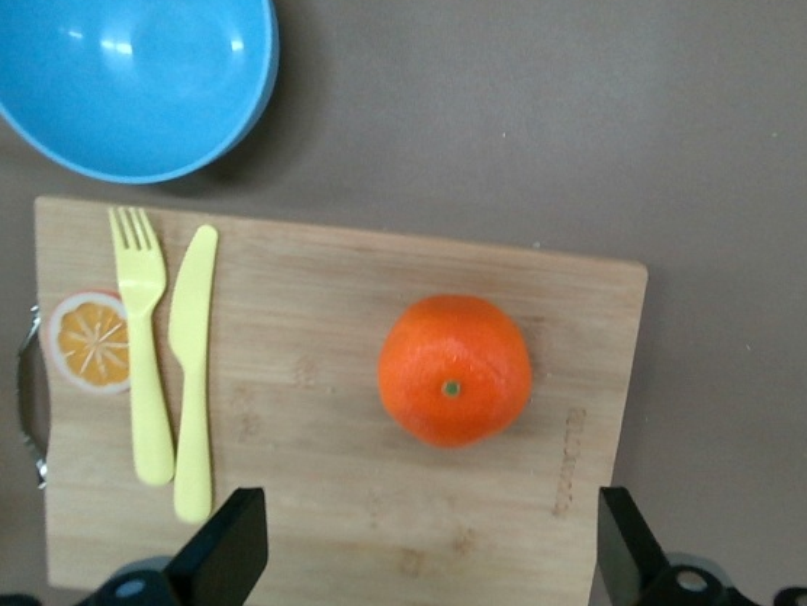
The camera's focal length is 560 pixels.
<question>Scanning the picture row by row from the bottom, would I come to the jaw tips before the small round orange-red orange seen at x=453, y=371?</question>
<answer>yes</answer>
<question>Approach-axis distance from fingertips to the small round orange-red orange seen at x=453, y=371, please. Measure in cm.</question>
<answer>9.1 centimetres</answer>
